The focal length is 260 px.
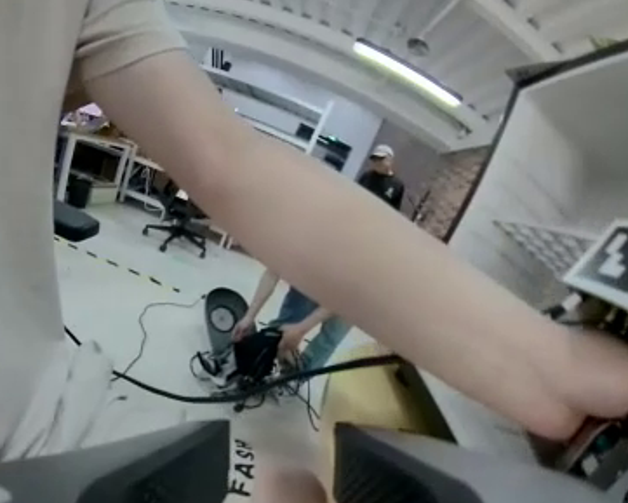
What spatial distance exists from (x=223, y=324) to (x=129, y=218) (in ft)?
6.525

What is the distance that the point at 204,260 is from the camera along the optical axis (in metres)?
2.333

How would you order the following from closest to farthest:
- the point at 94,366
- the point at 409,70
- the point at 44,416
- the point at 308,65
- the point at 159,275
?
the point at 44,416, the point at 94,366, the point at 159,275, the point at 409,70, the point at 308,65

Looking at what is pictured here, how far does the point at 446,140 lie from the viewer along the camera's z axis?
3.410m

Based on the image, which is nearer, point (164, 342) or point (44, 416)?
point (44, 416)

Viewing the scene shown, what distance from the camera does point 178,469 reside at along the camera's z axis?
0.168 feet

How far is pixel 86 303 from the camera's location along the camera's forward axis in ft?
3.533

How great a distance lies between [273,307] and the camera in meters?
2.210

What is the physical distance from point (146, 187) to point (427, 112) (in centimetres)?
363.3

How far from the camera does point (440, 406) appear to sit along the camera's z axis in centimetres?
21.7

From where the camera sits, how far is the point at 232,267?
2479 mm

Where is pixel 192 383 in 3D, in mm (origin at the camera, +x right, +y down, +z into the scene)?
(-555, 599, 1017)

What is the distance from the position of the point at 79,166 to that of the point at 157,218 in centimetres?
122.0

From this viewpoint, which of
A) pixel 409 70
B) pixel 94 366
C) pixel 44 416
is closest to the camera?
pixel 44 416

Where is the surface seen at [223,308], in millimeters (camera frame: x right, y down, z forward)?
(-501, 312, 1369)

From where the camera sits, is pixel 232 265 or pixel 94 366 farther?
pixel 232 265

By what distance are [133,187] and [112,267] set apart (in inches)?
71.56

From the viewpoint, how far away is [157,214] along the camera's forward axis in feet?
9.247

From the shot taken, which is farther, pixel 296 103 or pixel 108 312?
pixel 296 103

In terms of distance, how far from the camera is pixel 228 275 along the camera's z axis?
225.7 centimetres

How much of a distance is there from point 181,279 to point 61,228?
1655mm

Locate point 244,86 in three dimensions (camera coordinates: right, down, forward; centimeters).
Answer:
(-73.6, -191.4, 276.9)

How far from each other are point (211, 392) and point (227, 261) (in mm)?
1659
